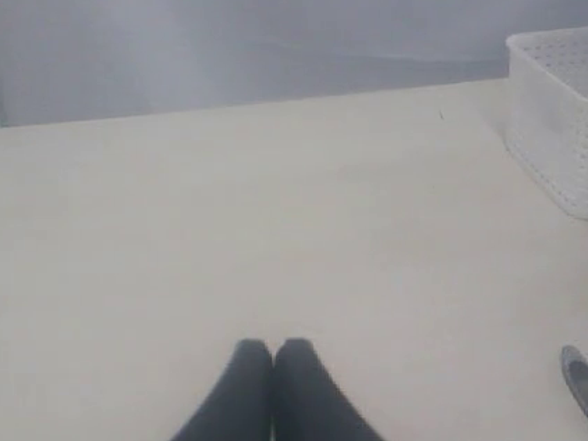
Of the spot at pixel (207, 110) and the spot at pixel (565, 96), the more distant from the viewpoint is the spot at pixel (207, 110).
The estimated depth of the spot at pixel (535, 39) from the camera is 55.7 centimetres.
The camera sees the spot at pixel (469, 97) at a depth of 67.1 centimetres.
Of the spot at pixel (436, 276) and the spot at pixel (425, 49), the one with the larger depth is the spot at pixel (425, 49).
